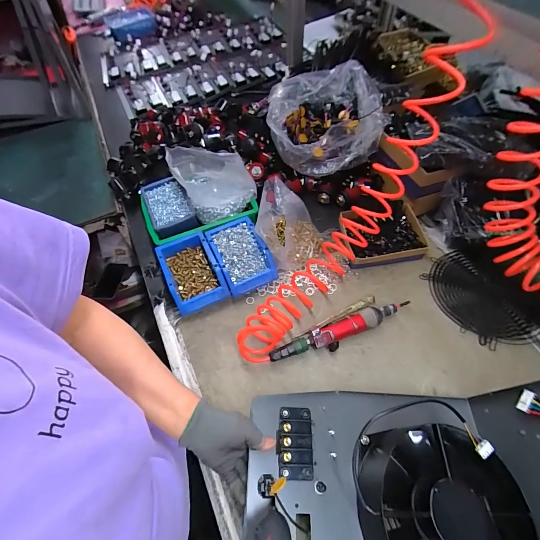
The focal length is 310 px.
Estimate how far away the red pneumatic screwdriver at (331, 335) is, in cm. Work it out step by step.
Opposite edges: (271, 362), (410, 302)
Real size across the line of sight ≈ 29.2 cm
Apparent size = sqrt((410 - 271)^2 + (362 - 302)^2) = 151 px
Distance from the camera = focal length * real size / apparent size = 310 * 29.2 / 151 = 59.9 cm
